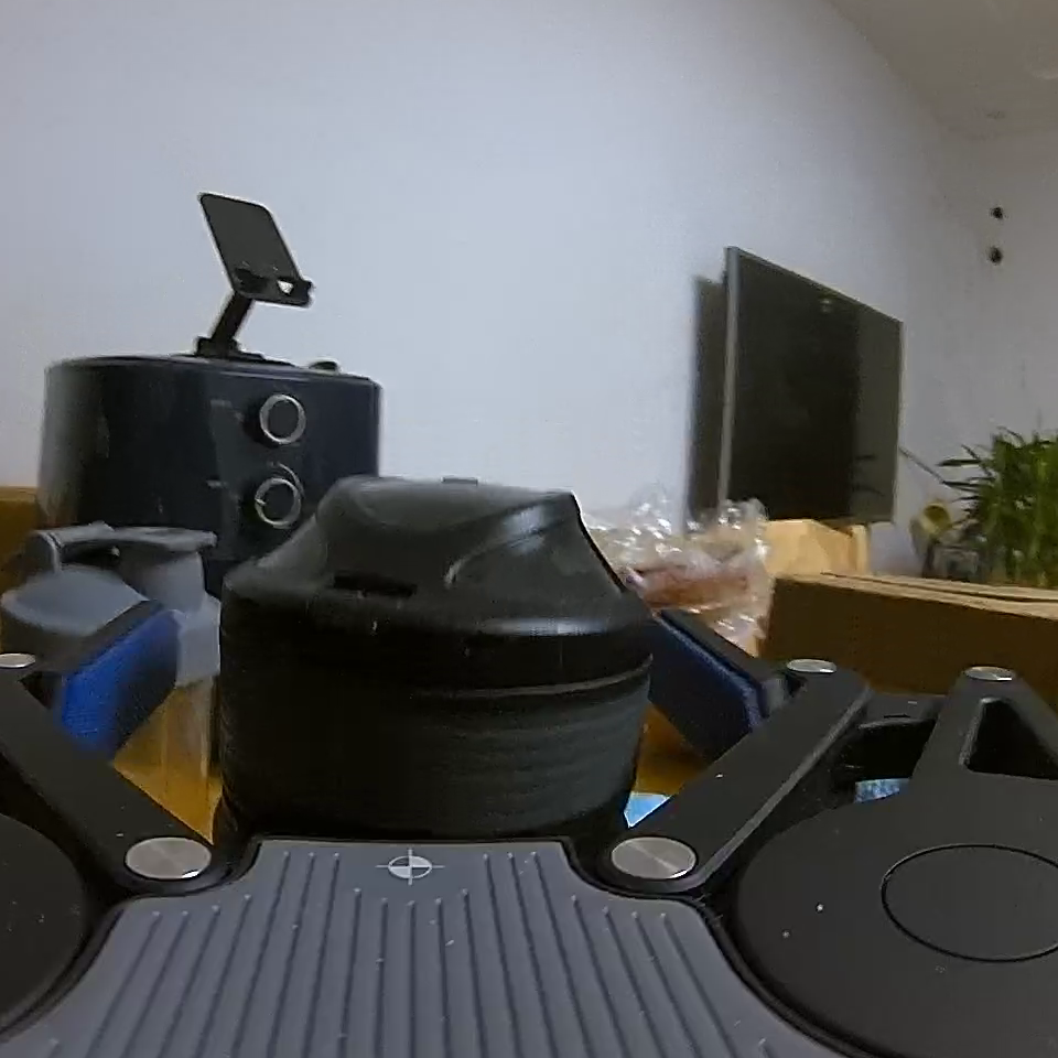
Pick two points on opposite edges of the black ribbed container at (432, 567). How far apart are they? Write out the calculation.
Real span ≈ 5.8 cm
Edge pixels: (221, 653), (649, 667)
Span in the image = √((649 - 221)² + (667 - 653)²) = 428 px
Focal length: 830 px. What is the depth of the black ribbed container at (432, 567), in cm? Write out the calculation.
Depth = focal length × real span / span in the image = 830 × 5.8 / 428 = 11.2 cm
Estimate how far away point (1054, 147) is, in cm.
239.3
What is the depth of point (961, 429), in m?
2.67
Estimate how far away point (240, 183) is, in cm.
101.8
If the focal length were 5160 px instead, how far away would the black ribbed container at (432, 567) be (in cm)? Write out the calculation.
Depth = focal length × real span / span in the image = 5160 × 5.8 / 428 = 69.9 cm
